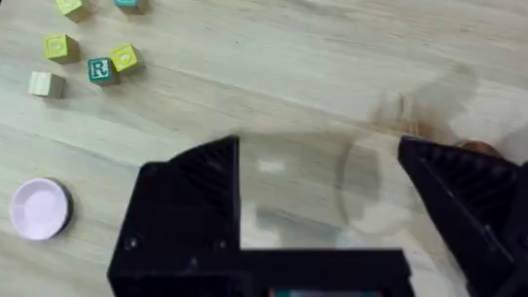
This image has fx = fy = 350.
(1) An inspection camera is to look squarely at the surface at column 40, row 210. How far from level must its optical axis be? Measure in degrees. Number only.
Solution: 89
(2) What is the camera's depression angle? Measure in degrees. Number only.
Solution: 87
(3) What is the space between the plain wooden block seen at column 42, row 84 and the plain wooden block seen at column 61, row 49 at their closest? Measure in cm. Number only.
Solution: 1.8
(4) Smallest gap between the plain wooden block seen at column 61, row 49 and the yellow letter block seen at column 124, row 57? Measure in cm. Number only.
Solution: 6.0
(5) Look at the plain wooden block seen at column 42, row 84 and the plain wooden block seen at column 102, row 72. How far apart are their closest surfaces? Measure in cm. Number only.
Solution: 5.1
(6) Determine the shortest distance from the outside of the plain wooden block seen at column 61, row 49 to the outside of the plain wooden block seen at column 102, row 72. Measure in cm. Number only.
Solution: 3.5
